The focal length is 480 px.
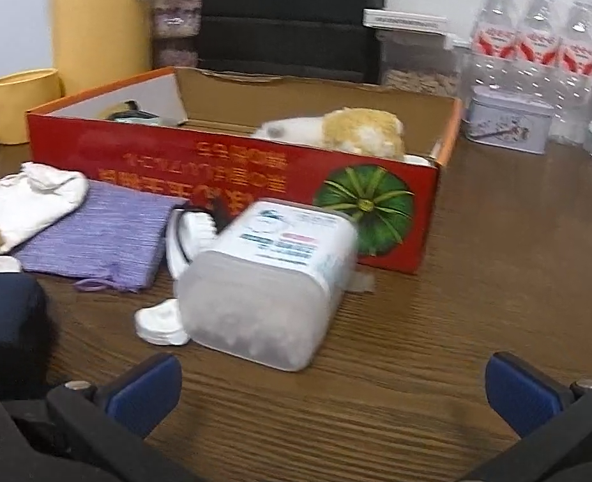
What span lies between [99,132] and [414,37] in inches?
15.49

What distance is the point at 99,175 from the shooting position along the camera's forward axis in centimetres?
33.7

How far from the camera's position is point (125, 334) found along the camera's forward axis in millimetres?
229

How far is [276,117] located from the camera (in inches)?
20.17

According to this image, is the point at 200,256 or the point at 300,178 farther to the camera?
the point at 300,178

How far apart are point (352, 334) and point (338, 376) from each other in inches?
1.24

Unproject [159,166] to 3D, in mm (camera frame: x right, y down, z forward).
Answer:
(-93, -50, 313)

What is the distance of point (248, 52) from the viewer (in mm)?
639

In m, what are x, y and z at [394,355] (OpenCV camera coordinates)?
(0.048, 0.056, 0.224)

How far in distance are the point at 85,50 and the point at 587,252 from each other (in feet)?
1.950

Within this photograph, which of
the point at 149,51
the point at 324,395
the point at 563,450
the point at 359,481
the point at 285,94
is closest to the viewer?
the point at 563,450

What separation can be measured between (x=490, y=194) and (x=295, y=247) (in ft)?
0.866

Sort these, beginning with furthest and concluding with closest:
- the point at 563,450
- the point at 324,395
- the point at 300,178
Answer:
the point at 300,178, the point at 324,395, the point at 563,450

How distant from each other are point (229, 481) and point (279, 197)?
0.175 m

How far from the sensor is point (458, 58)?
542 millimetres

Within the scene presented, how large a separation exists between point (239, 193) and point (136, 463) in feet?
0.802

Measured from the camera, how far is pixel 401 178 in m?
0.257

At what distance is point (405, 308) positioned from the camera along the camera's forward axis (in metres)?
0.257

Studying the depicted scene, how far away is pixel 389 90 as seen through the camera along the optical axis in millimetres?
455

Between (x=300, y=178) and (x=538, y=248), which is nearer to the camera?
(x=300, y=178)

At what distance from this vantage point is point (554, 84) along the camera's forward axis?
570 millimetres

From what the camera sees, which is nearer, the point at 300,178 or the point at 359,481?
the point at 359,481

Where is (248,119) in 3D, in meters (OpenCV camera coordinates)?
(-0.054, -0.137, 0.526)
